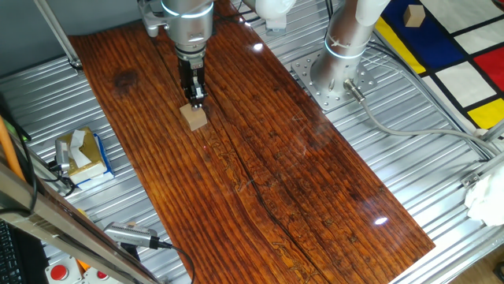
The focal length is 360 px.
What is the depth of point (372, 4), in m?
0.889
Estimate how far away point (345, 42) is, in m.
1.027
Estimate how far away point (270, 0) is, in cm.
63.7
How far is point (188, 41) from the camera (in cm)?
74.2
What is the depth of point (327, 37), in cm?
107.8
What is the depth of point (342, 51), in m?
1.060
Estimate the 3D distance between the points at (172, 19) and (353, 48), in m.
0.559
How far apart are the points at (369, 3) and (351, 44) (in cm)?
15.8
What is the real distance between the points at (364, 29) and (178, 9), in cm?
53.9
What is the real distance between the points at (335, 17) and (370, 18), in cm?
10.1
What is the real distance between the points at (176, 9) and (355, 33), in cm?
52.9
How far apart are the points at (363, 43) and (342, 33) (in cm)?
7.7
